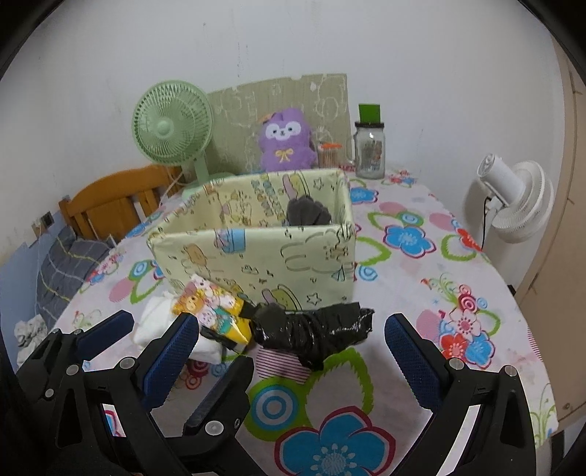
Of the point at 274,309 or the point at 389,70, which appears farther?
the point at 389,70

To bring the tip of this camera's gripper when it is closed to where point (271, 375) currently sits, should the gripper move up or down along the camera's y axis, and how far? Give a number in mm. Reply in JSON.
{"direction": "down", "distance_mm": 69}

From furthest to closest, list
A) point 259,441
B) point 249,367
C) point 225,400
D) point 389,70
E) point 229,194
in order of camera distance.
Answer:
point 389,70
point 229,194
point 259,441
point 249,367
point 225,400

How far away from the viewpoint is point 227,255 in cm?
18.3

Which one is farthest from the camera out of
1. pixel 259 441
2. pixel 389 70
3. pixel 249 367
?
pixel 389 70

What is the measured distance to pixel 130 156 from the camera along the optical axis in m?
0.644

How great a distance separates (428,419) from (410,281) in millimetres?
156

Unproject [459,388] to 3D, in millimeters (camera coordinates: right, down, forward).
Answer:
(57, 46, 49)

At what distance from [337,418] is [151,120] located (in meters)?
0.597

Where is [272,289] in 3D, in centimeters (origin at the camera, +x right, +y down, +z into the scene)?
(-1.7, 3.5, 20.1)

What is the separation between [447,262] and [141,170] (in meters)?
0.903

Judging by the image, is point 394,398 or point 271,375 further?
point 271,375

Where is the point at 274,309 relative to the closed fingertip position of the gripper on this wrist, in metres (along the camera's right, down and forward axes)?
(-0.014, 0.011, 0.048)

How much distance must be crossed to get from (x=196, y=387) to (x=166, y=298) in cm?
9.7

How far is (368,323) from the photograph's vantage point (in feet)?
0.566

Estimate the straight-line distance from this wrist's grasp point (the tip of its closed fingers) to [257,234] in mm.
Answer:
67

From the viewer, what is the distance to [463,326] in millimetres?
169

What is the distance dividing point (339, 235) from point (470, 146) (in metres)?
0.737

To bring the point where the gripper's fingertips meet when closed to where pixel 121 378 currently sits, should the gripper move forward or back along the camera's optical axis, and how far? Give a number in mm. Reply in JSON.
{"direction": "back", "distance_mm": 75}

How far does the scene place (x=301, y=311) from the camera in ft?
0.710

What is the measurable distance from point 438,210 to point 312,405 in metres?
0.388

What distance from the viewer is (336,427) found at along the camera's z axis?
0.415ft

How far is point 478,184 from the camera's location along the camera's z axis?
57.2cm

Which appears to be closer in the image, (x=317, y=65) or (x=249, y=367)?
(x=249, y=367)

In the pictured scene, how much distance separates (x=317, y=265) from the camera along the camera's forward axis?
17.8 cm

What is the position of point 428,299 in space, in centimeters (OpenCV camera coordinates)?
(14.8, 5.2, 20.7)

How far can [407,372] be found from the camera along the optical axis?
79mm
